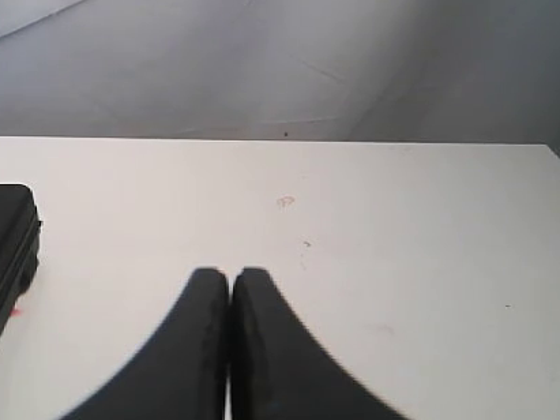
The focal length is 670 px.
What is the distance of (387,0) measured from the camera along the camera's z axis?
3.070 ft

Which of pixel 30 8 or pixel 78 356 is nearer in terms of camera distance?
pixel 78 356

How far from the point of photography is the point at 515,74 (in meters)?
0.999

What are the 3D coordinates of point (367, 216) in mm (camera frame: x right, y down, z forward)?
(73, 5, 578)

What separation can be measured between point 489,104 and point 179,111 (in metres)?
0.462

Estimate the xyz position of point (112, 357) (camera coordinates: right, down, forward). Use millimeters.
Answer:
(-102, 90, 411)

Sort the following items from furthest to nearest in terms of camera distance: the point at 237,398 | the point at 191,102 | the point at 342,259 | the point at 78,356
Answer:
1. the point at 191,102
2. the point at 342,259
3. the point at 78,356
4. the point at 237,398

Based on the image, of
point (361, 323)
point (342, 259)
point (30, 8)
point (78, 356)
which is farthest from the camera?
point (30, 8)

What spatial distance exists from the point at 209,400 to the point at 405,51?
3.127 feet

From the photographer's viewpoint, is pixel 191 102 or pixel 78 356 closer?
pixel 78 356

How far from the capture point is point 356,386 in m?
0.080

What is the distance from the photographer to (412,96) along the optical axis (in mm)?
1014

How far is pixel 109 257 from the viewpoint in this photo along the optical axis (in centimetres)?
50.2

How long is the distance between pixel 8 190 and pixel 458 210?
0.369m

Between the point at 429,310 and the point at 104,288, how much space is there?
0.224m

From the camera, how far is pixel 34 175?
2.006ft

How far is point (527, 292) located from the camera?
496mm

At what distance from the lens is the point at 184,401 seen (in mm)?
74

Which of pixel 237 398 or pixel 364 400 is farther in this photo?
pixel 237 398

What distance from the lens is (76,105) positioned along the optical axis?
3.194ft

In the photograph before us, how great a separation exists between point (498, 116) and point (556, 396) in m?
0.692

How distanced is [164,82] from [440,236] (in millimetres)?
550

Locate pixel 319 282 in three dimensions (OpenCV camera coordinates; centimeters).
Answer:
(2.8, 5.2, 49.1)
